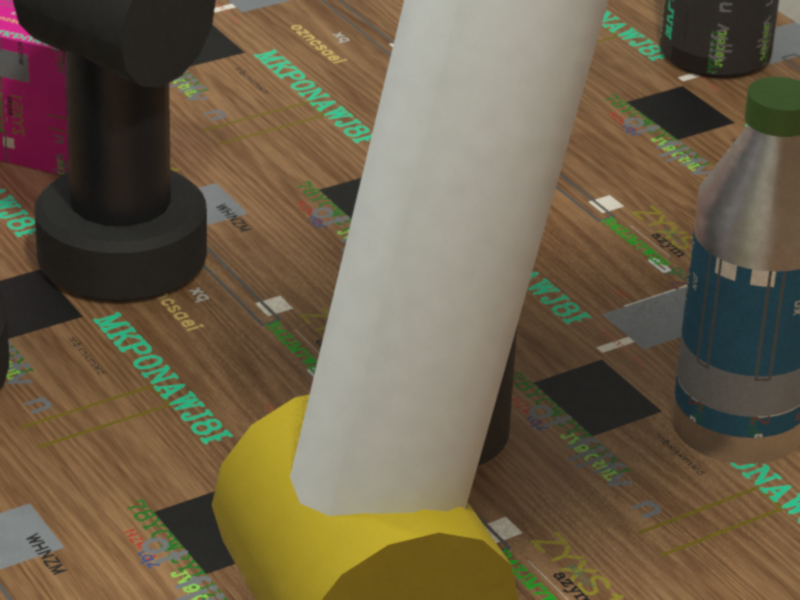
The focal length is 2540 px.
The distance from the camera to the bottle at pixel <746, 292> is 111 cm.
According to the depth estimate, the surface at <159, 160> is 124 cm from the camera.
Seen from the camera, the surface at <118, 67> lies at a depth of 118 cm.
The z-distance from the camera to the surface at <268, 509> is 90 cm.
